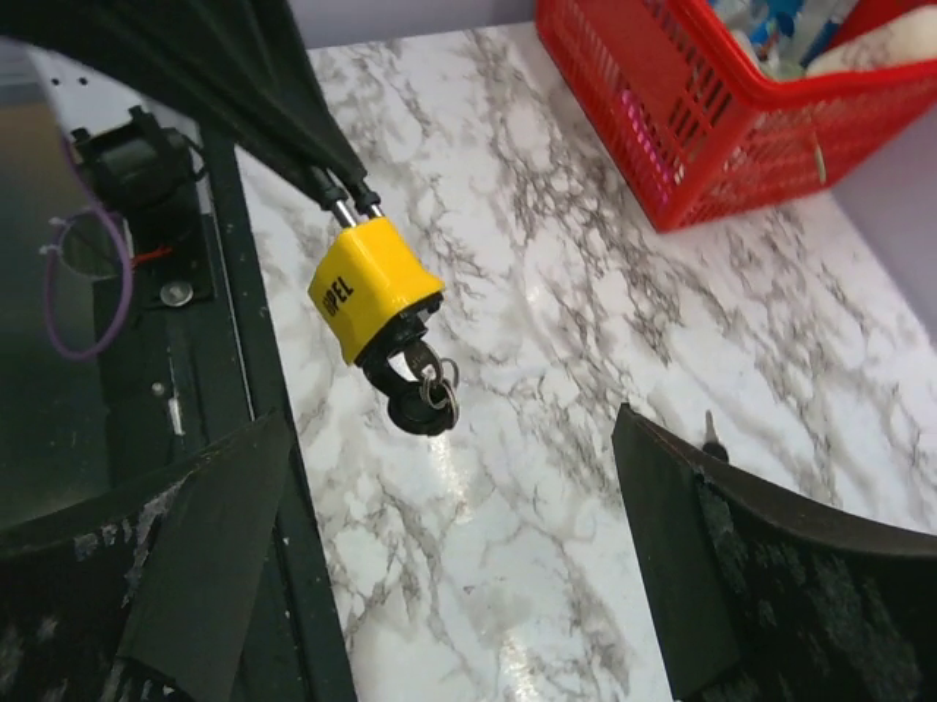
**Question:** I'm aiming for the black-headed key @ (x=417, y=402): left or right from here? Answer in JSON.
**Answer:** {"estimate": "left"}

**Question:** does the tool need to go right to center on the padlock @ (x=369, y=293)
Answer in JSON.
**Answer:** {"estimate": false}

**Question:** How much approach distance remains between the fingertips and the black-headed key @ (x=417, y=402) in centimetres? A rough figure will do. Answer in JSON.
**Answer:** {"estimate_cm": 4}

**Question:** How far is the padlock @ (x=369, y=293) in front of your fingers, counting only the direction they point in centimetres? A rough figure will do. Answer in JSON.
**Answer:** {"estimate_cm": 6}

